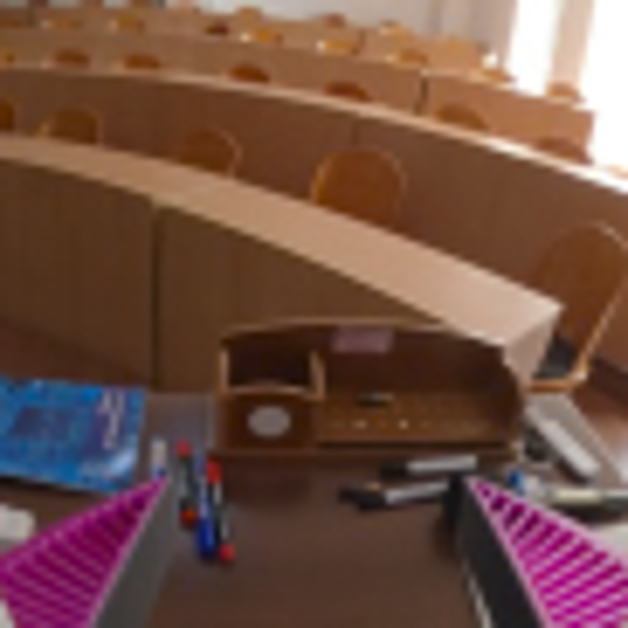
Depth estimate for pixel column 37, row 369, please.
7.3 feet

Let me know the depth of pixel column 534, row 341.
5.1 feet

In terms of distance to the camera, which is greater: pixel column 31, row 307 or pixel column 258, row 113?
pixel column 258, row 113

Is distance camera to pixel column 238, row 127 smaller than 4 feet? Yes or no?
no

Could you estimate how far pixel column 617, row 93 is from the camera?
15.7 feet

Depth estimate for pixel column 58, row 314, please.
7.7 feet

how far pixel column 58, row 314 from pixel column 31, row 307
0.5 feet

